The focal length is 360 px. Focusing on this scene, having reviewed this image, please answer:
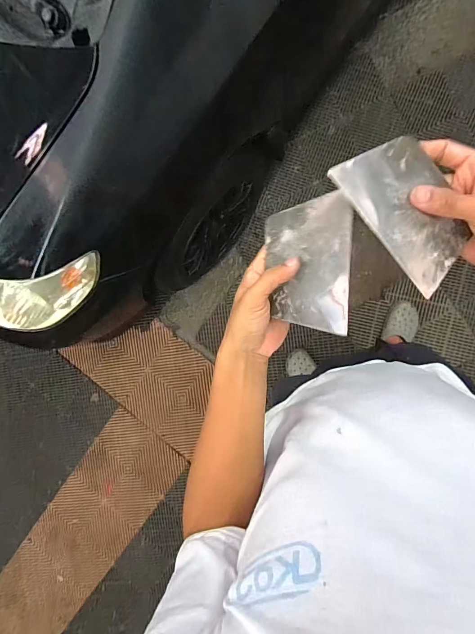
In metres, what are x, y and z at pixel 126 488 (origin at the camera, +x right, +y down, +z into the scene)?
(-0.494, 0.762, 1.590)

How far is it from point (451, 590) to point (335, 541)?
7.0 centimetres

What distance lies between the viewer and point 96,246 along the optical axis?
844 mm

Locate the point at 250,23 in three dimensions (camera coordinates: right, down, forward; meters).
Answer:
(0.026, -0.579, 0.707)

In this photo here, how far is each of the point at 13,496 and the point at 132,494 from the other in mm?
619

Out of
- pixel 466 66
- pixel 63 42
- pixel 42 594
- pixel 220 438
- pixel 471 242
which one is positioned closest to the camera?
pixel 471 242

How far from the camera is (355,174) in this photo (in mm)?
325

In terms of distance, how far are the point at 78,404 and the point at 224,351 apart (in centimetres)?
144.8

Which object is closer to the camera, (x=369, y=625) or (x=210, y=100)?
(x=369, y=625)

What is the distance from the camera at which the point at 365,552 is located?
9.22 inches

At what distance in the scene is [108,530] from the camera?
1.608 metres

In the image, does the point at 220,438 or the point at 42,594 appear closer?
the point at 220,438

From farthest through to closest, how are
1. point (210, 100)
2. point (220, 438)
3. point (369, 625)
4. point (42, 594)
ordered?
point (42, 594), point (210, 100), point (220, 438), point (369, 625)

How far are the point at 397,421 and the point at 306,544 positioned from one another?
0.157m

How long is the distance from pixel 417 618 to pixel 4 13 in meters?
0.970

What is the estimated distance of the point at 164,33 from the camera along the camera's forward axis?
2.120 ft

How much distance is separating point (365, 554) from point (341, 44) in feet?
5.247

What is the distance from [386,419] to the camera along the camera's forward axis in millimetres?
360

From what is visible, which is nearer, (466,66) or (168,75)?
(168,75)

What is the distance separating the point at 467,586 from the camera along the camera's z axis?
19.9 cm

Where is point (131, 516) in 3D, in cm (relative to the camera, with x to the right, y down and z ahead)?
(-46.7, 87.9, 157.8)

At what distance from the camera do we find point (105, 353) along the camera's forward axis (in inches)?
61.11

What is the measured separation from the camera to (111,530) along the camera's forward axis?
1.607 metres
